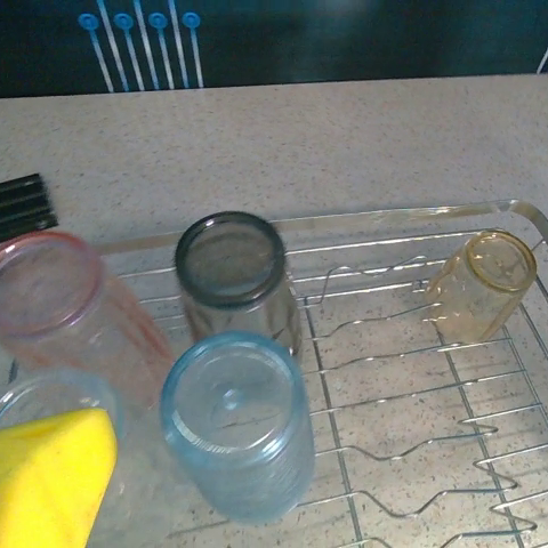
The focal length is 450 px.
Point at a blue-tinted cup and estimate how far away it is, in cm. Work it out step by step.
Pixel: (236, 428)
Opposite edges: (166, 440), (309, 418)
Span in the image = sqrt((309 - 166)^2 + (440 - 418)^2) = 145 px
Actual span: about 6.3 cm
Depth = focal length * actual span / span in the image = 450 * 6.3 / 145 = 19.6 cm
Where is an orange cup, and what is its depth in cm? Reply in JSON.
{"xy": [485, 285], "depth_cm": 32.1}
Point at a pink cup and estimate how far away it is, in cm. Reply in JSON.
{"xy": [48, 303], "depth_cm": 21.6}
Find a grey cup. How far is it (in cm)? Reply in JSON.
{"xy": [234, 268], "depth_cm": 23.5}
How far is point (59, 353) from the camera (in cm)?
21.9
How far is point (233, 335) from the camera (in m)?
0.213
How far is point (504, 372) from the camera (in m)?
0.397
